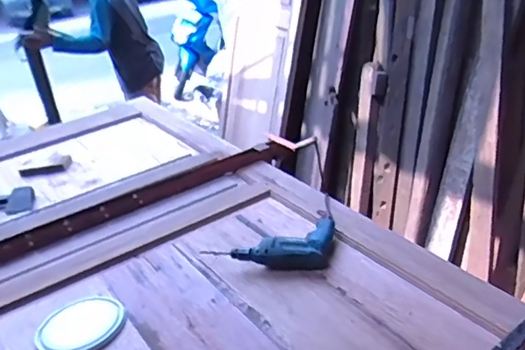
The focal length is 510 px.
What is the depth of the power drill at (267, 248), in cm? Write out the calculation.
Edge pixels: (201, 253), (331, 217)
True size ~ 32.4 cm
Size in the image = sqrt((331 - 201)**2 + (253 - 217)**2) = 135 px
Distance from the camera = focal length * true size / size in the image = 510 * 32.4 / 135 = 122.4 cm
